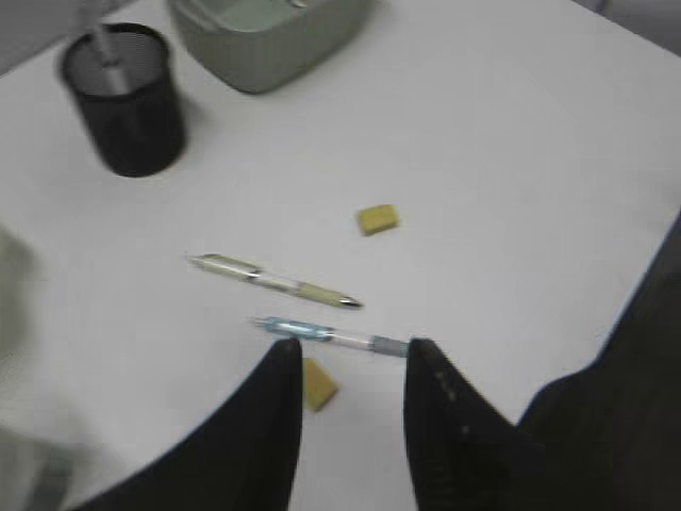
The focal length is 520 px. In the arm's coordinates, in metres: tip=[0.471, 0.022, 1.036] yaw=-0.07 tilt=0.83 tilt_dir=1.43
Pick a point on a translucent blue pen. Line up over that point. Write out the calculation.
Translucent blue pen: pixel (278, 325)
Spot straight below the gripper: (313, 455)
Error right in the image ≈ -0.030 m
Error up in the image ≈ 0.091 m
Image right, in the arm's axes = (cos(yaw), sin(yaw)) = (cos(-0.07), sin(-0.07)) = (0.998, -0.070)
Image up, in the arm's axes = (-sin(yaw), cos(yaw)) = (0.070, 0.998)
Move = error right × image right + error up × image up = -0.030 × (0.998, -0.070) + 0.091 × (0.070, 0.998) = (-0.024, 0.093) m
Target = tip + move = (0.471, 0.022) + (-0.024, 0.093) = (0.447, 0.115) m
Distance to move = √((-0.024)² + 0.093²) = 0.096 m
Lined up before the move (within 0.02 m)? 0.096 ≥ 0.02, so no
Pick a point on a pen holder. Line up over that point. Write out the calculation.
Pen holder: pixel (135, 127)
Spot straight below the gripper: (313, 455)
Error right in the image ≈ -0.149 m
Error up in the image ≈ 0.236 m
Image right, in the arm's axes = (cos(yaw), sin(yaw)) = (cos(-0.07), sin(-0.07)) = (0.998, -0.070)
Image up, in the arm's axes = (-sin(yaw), cos(yaw)) = (0.070, 0.998)
Move = error right × image right + error up × image up = -0.149 × (0.998, -0.070) + 0.236 × (0.070, 0.998) = (-0.132, 0.246) m
Target = tip + move = (0.471, 0.022) + (-0.132, 0.246) = (0.339, 0.268) m
Distance to move = √((-0.132)² + 0.246²) = 0.279 m
Lined up before the move (within 0.02 m)? 0.279 ≥ 0.02, so no
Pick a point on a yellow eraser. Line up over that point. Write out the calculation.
Yellow eraser: pixel (377, 218)
Spot straight below the gripper: (313, 455)
Error right in the image ≈ 0.048 m
Error up in the image ≈ 0.184 m
Image right, in the arm's axes = (cos(yaw), sin(yaw)) = (cos(-0.07), sin(-0.07)) = (0.998, -0.070)
Image up, in the arm's axes = (-sin(yaw), cos(yaw)) = (0.070, 0.998)
Move = error right × image right + error up × image up = 0.048 × (0.998, -0.070) + 0.184 × (0.070, 0.998) = (0.061, 0.180) m
Target = tip + move = (0.471, 0.022) + (0.061, 0.180) = (0.532, 0.202) m
Distance to move = √(0.061² + 0.180²) = 0.190 m
Lined up before the move (within 0.02 m)? 0.190 ≥ 0.02, so no
